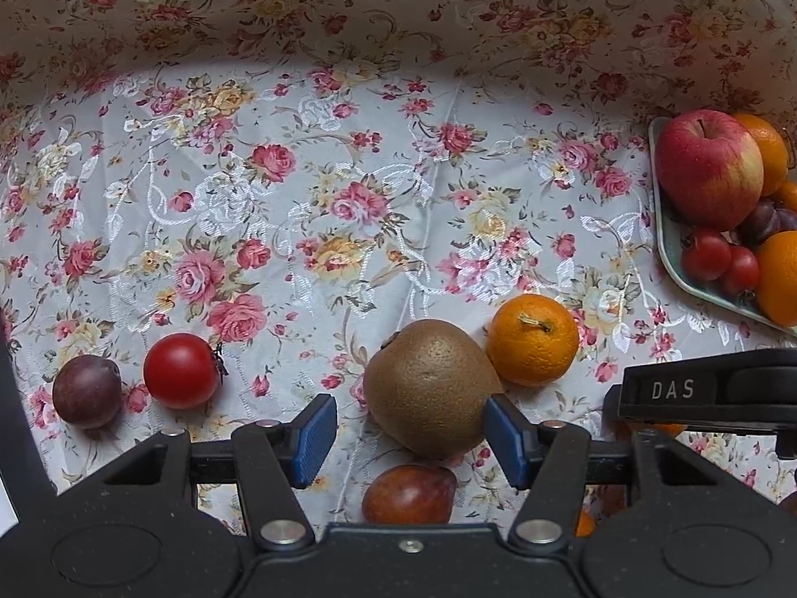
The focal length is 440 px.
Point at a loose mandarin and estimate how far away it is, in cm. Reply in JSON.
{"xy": [531, 339], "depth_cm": 17.9}
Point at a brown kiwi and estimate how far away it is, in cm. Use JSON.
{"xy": [429, 385], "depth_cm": 14.4}
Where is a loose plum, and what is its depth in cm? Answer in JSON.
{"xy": [87, 391], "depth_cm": 14.9}
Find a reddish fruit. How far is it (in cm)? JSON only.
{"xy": [408, 494], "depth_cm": 16.1}
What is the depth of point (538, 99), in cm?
26.6
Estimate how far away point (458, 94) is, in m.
0.255
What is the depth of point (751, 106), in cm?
23.9
